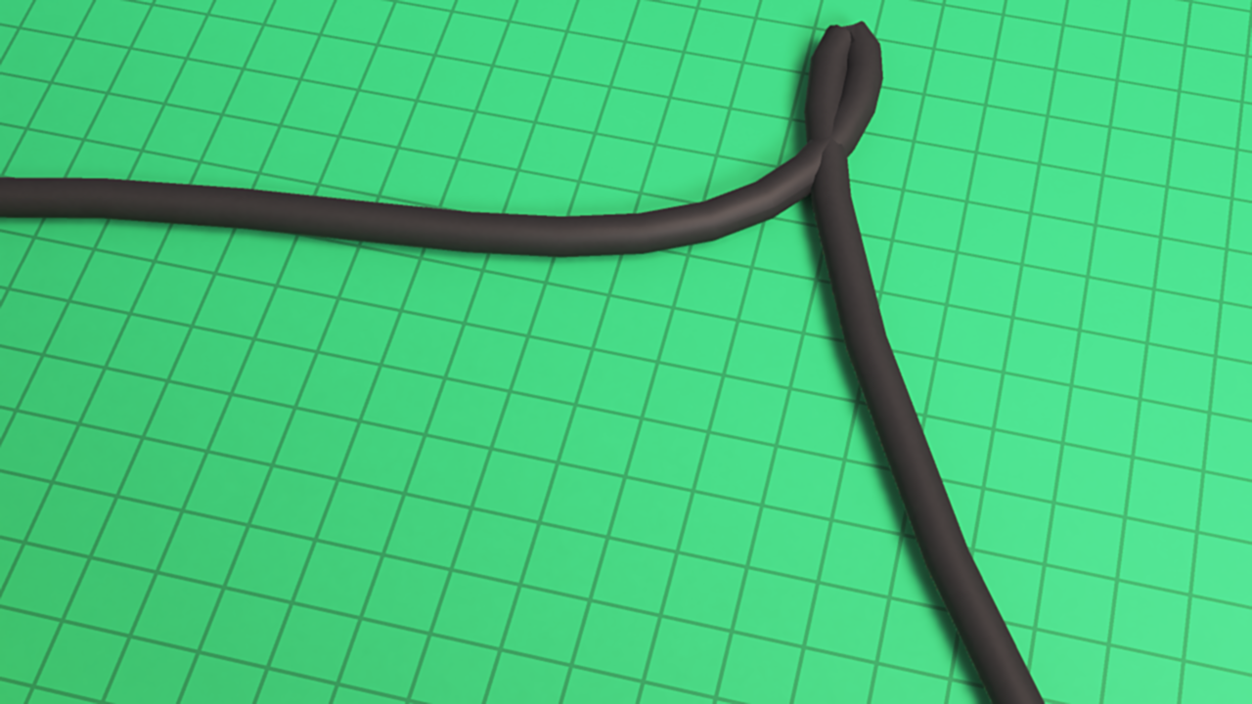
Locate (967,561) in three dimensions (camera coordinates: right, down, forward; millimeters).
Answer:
(44, 27, 252)

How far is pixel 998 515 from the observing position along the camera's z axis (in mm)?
261

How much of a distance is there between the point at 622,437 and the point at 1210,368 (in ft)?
0.271

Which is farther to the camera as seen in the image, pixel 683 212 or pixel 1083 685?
pixel 683 212

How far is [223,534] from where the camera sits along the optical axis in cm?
26.2

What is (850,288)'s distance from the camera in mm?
274

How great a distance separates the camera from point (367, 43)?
0.308 meters

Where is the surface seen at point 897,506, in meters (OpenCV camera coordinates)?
(0.036, 0.021, 0.262)

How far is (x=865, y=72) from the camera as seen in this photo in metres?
0.295

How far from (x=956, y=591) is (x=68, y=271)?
5.32 inches

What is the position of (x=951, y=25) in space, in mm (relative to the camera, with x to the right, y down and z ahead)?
(51, -51, 308)

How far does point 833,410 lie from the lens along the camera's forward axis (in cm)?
27.1

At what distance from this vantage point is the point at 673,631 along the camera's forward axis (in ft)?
0.830

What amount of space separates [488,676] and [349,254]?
0.070m

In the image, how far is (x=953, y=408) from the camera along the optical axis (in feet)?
0.887

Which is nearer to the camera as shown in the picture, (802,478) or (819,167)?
(802,478)

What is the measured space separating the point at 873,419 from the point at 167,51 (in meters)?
0.127

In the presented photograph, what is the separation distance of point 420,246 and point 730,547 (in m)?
0.065

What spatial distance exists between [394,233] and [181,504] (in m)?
0.050

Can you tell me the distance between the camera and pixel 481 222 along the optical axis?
11.09 inches

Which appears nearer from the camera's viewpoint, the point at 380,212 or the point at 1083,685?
the point at 1083,685
